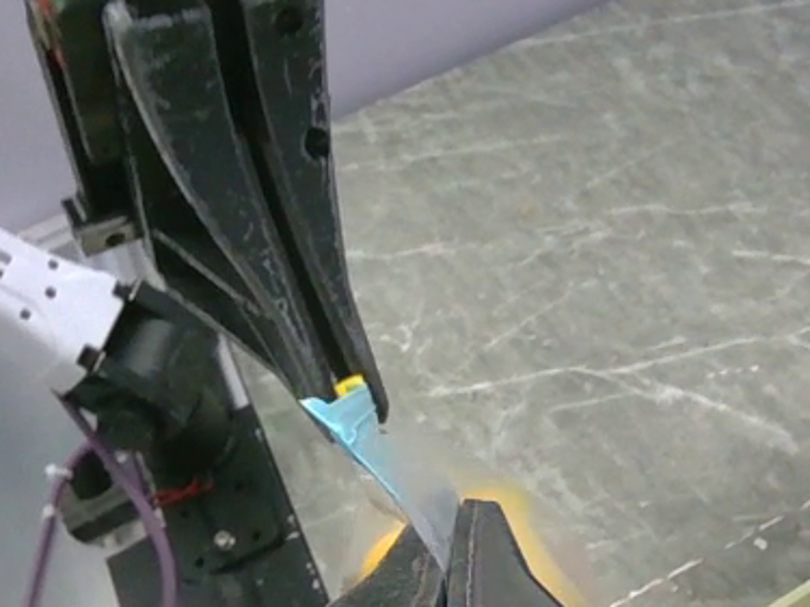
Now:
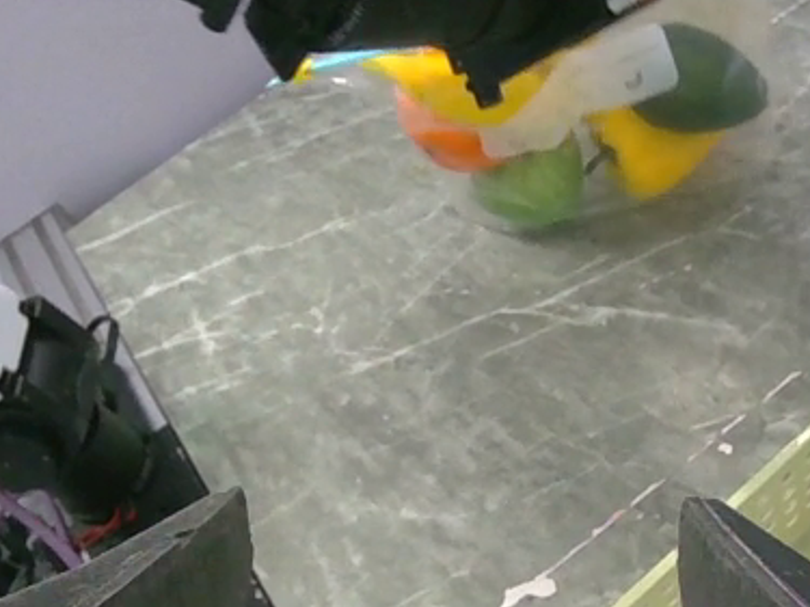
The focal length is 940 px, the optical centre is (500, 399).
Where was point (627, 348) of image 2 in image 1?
[688, 431]
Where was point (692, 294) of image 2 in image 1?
[754, 394]
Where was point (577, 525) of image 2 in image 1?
[617, 584]
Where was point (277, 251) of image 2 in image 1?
[375, 261]
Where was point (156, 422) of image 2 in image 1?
[239, 400]
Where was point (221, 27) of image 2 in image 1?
moved
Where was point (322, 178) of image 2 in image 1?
[428, 199]
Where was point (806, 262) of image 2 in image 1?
out of view
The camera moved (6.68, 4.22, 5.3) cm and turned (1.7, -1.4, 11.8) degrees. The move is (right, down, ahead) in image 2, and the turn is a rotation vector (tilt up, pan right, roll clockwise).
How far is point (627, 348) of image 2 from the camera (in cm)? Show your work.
Match in image 1: (688, 431)
Lens distortion: small
Without the rotation = (688, 431) rotated by (-1.7, 1.4, -11.8) degrees = (717, 417)
Disparity in x = 717 - 627 = 90 px
Pixels from centre = 717 - 500 = 217 px
Depth = (focal length * move right - pixels from centre * move ahead) / disparity = (940 * 6.68 - 217 * 5.3) / 90 = (6279.2 - 1150.1) / 90 = 5129.1 / 90 = 57.0 cm
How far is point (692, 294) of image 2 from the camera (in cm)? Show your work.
Match in image 1: (754, 394)
Lens distortion: small
Without the rotation = (754, 394) rotated by (-1.7, 1.4, -11.8) degrees = (775, 367)
Disparity in x = 775 - 692 = 83 px
Pixels from centre = 775 - 500 = 275 px
Depth = (focal length * move right - pixels from centre * move ahead) / disparity = (940 * 6.68 - 275 * 5.3) / 83 = (6279.2 - 1457.5) / 83 = 4821.7 / 83 = 58.1 cm
